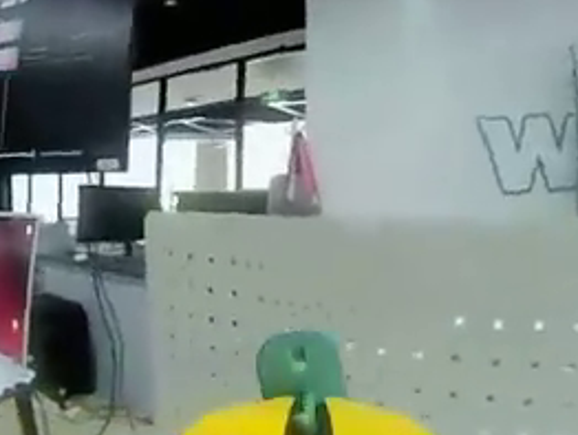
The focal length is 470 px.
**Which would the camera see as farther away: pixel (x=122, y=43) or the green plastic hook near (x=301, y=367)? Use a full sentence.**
In terms of distance to the camera, between pixel (x=122, y=43) and the green plastic hook near (x=301, y=367) the larger belongs to pixel (x=122, y=43).

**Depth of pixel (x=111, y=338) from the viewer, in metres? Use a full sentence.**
The camera depth at pixel (x=111, y=338) is 2.39 m.

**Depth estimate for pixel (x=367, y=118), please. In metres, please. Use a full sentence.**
In camera coordinates, pixel (x=367, y=118) has a depth of 2.80 m.

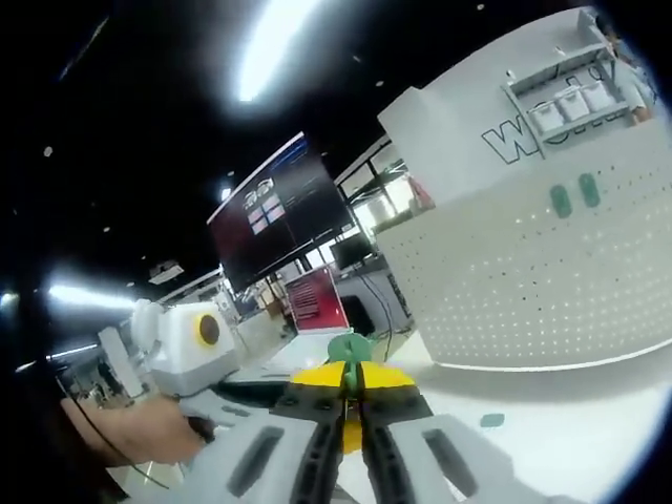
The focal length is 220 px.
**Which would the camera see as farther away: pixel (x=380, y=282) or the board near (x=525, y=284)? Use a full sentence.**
In terms of distance to the camera, between pixel (x=380, y=282) and the board near (x=525, y=284) the larger belongs to pixel (x=380, y=282).

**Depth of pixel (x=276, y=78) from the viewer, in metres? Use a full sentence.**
The camera depth at pixel (x=276, y=78) is 1.49 m.

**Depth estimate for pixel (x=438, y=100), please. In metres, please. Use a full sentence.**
In camera coordinates, pixel (x=438, y=100) has a depth of 2.13 m.

